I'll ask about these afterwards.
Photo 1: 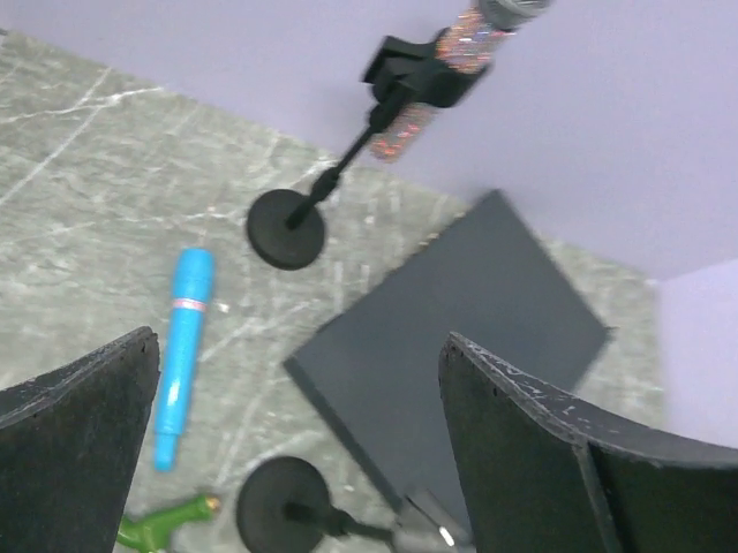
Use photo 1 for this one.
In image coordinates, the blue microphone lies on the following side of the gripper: left.
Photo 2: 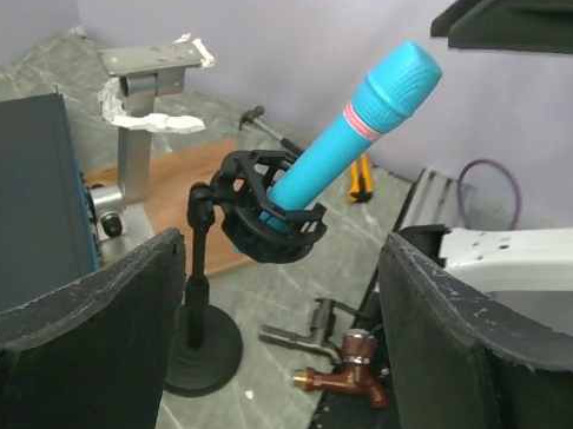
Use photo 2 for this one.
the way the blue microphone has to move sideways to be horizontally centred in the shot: left.
